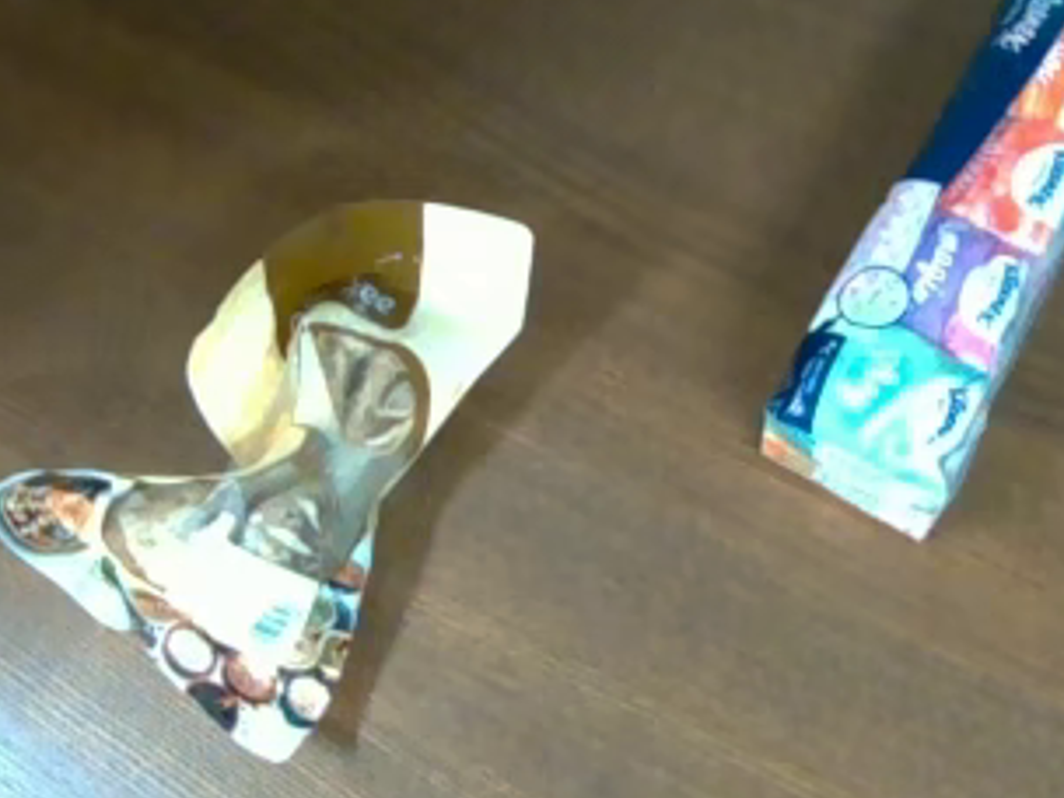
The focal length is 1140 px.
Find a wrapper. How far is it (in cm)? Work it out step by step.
Position in the image: (215, 561)
Edge pixels: (124, 632), (476, 216)
Span in pixels = sqrt((476 - 124)**2 + (632 - 216)**2) = 545 px
Physical span ~ 20.0 cm
Depth = focal length * physical span / span in pixels = 1140 * 20.0 / 545 = 41.8 cm
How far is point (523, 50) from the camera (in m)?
0.54
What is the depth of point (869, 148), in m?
0.51
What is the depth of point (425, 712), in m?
0.43
